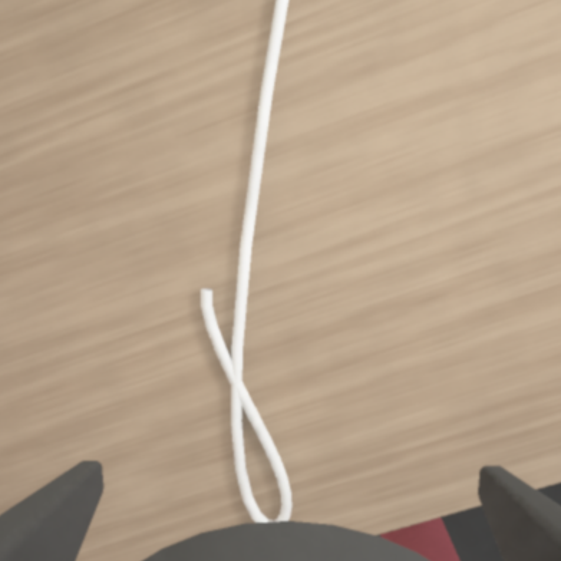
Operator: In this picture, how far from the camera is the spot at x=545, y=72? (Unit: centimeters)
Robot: Depth: 33.1 cm.
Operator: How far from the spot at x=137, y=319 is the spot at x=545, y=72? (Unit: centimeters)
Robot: The distance is about 27.6 cm.
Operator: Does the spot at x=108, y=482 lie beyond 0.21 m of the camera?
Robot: Yep.
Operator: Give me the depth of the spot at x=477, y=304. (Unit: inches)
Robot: Close to 14.0 in.
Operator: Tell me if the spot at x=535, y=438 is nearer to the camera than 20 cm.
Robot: Nope.
